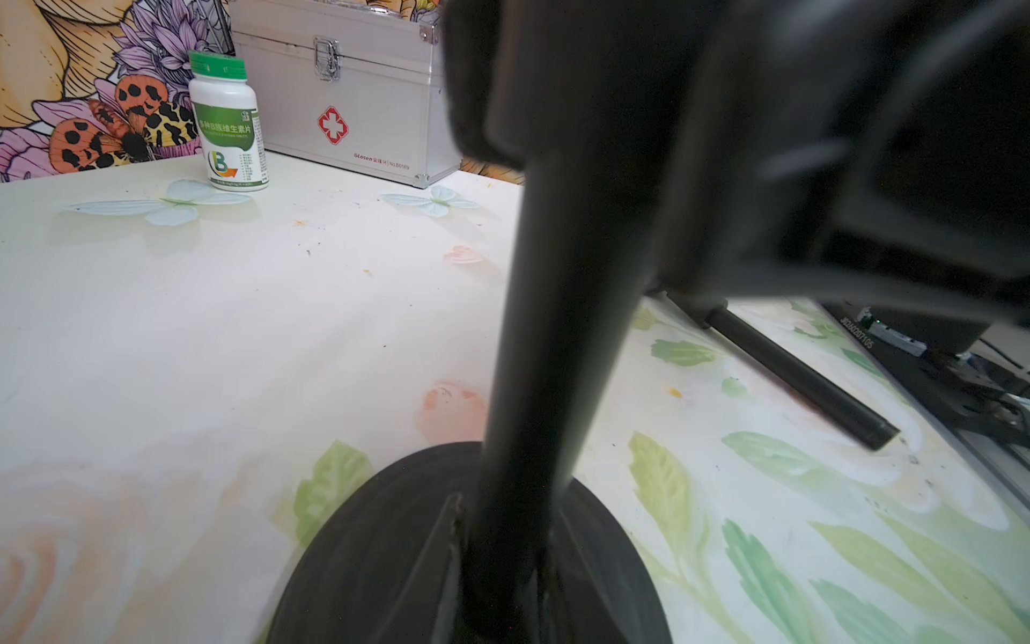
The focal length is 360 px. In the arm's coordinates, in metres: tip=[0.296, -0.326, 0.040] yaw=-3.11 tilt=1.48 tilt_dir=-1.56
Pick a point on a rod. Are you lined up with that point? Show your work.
Rod: at (797, 379)
Going straight down, the gripper lands at: (479, 596)
Error right in the image ≈ 0.198 m
Error up in the image ≈ 0.121 m
Image right, in the arm's axes = (cos(yaw), sin(yaw)) = (cos(-3.11), sin(-3.11)) = (-1.000, -0.032)
Image up, in the arm's axes = (-sin(yaw), cos(yaw)) = (0.032, -1.000)
Move = error right · image right + error up · image up = 0.198 · (-1.000, -0.032) + 0.121 · (0.032, -1.000) = (-0.194, -0.127) m
Target = tip + move = (0.296, -0.326) + (-0.194, -0.127) = (0.102, -0.453) m
Length of the move = √((-0.194)² + (-0.127)²) = 0.232 m
Lined up (within 0.02 m)? 0.232 ≥ 0.02, so no
